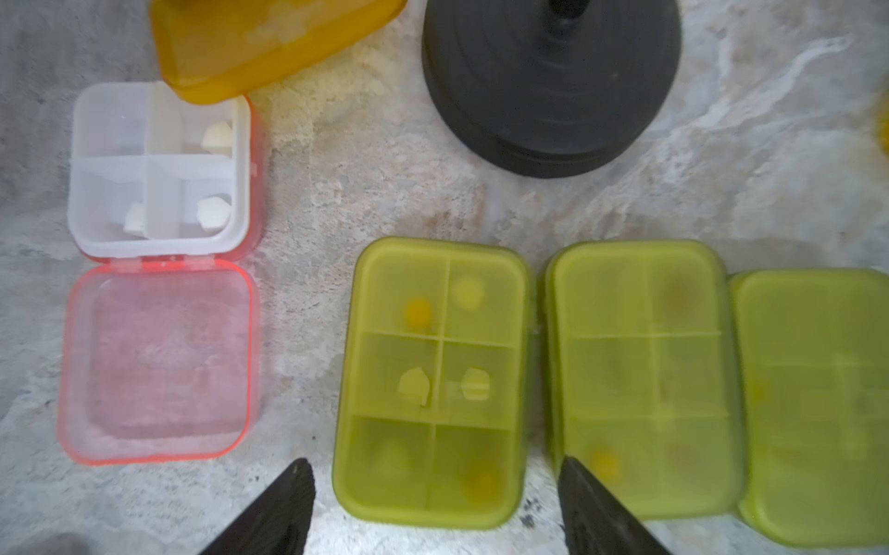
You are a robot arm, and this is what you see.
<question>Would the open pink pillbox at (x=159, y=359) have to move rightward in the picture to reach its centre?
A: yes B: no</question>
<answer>A</answer>
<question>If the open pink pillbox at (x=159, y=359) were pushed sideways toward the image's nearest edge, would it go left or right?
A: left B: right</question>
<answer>A</answer>
